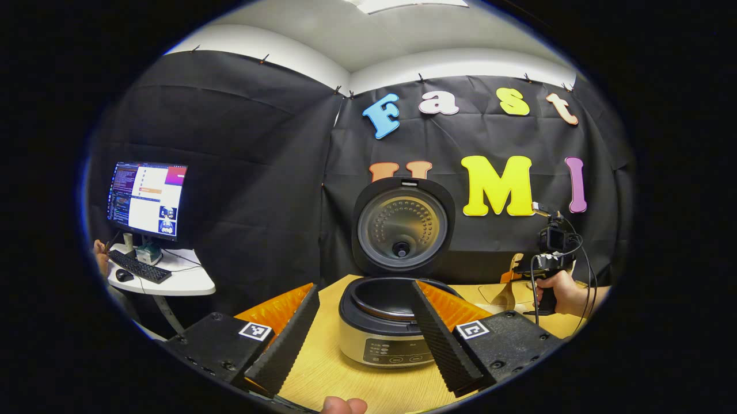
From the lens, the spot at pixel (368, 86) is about 1.484 metres away.
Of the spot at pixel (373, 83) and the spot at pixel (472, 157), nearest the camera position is the spot at pixel (472, 157).
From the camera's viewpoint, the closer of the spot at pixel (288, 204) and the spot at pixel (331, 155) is the spot at pixel (288, 204).
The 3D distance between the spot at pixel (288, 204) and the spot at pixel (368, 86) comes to 1.607 metres.
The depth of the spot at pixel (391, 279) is 0.348 metres.
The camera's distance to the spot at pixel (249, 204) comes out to 0.694 metres.
